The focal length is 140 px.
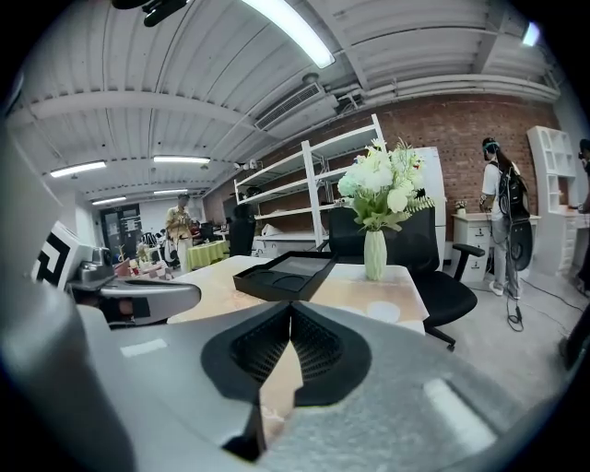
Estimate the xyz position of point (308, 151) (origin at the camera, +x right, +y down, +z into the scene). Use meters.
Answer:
(0.228, -1.124, 1.757)

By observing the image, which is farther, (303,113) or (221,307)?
(303,113)

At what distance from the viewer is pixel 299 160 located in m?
2.131

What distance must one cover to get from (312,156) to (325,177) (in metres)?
0.501

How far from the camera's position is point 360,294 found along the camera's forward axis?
0.891 ft

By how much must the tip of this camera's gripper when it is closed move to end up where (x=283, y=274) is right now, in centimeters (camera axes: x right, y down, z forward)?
(-1.7, 6.6, 28.0)

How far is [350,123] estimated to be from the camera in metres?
1.832

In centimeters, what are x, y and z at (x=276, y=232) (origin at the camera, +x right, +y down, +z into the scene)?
(-31.2, -0.1, 272.1)

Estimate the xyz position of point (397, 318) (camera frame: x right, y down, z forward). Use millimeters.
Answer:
(179, 145, 179)

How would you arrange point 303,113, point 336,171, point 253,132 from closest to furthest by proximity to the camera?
point 336,171
point 303,113
point 253,132

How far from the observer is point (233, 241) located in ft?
3.651

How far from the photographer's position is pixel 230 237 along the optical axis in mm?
1078

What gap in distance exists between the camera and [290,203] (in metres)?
2.881

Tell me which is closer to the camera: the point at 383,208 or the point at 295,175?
the point at 383,208

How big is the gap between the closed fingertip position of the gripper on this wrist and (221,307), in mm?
278

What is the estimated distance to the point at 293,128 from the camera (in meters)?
2.186

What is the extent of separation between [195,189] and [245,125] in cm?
396.1

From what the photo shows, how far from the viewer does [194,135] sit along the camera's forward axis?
210.4 cm

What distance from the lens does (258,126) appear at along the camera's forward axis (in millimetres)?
2076

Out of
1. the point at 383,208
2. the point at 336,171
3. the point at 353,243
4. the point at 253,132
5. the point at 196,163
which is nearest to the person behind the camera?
the point at 383,208

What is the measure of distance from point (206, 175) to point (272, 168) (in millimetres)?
3438

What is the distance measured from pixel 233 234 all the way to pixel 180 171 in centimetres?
412.6

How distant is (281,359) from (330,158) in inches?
100.37

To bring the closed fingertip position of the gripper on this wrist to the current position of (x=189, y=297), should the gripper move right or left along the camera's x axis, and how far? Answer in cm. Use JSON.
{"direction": "left", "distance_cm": 10.3}

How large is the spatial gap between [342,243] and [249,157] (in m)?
3.405

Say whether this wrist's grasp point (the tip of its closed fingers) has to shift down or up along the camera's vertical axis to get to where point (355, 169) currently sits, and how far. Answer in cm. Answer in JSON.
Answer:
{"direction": "up", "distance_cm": 19.4}
